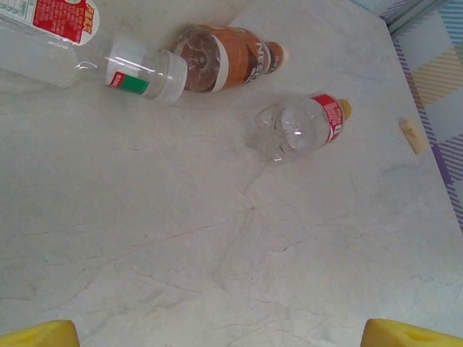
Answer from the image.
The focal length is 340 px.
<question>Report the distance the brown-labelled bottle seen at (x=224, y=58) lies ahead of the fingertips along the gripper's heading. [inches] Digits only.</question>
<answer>10.0</answer>
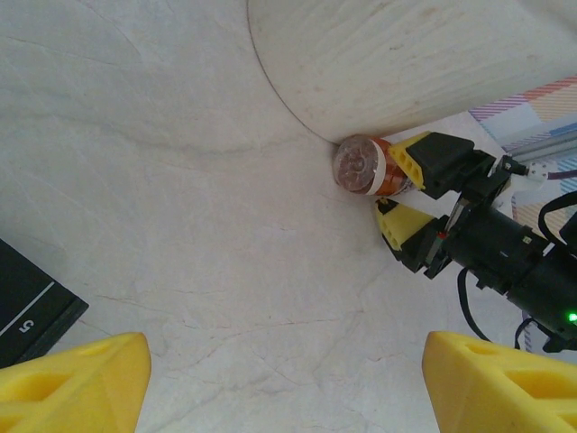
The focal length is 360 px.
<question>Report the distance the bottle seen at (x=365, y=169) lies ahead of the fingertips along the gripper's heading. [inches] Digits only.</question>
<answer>10.0</answer>
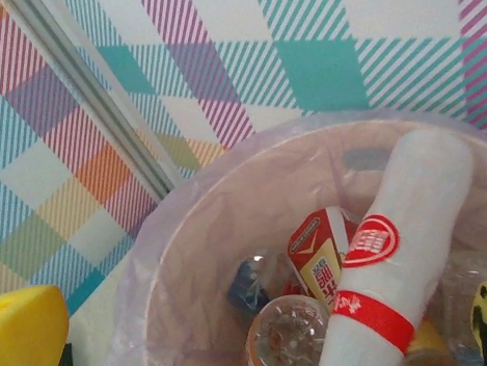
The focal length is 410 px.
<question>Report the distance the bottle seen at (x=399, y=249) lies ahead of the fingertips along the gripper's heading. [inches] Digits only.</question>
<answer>4.2</answer>
